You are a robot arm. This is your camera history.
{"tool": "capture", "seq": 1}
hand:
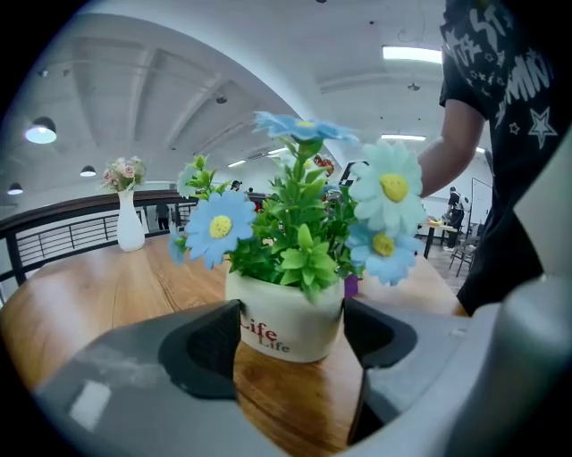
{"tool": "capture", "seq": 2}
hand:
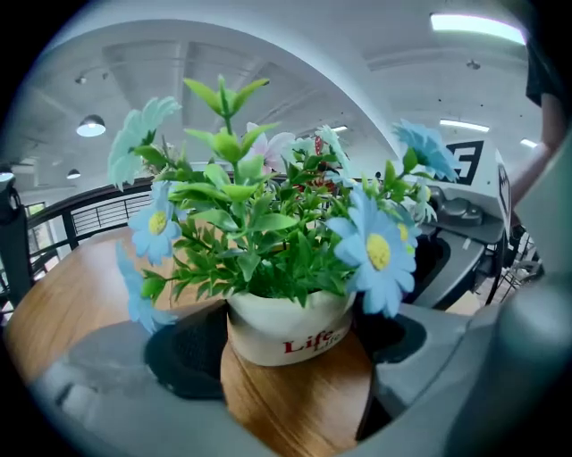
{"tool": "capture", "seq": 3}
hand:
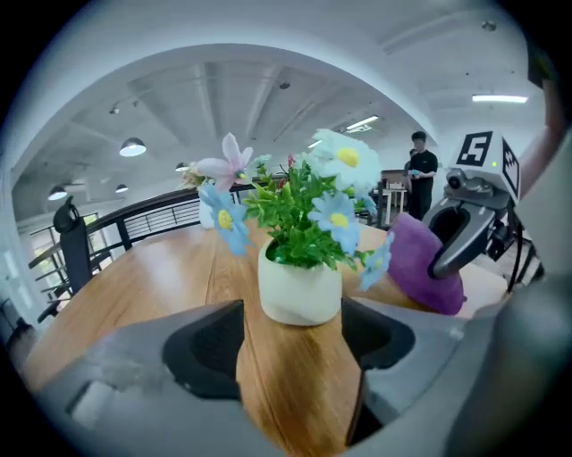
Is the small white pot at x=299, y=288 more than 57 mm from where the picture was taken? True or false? True.
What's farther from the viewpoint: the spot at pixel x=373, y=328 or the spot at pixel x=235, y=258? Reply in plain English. Between the spot at pixel x=235, y=258 and the spot at pixel x=373, y=328, the one that lies farther from the camera is the spot at pixel x=235, y=258.
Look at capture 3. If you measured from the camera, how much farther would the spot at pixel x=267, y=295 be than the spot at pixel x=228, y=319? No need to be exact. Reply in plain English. The additional distance from the camera to the spot at pixel x=267, y=295, beyond the spot at pixel x=228, y=319, is 53 mm.
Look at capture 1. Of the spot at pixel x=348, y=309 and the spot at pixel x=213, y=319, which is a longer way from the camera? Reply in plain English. Of the spot at pixel x=348, y=309 and the spot at pixel x=213, y=319, the more remote from the camera is the spot at pixel x=348, y=309.
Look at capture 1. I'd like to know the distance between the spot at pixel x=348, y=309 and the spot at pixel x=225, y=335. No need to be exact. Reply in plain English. Measured point to point, the spot at pixel x=348, y=309 and the spot at pixel x=225, y=335 are 93 mm apart.
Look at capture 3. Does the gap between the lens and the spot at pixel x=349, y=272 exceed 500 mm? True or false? False.
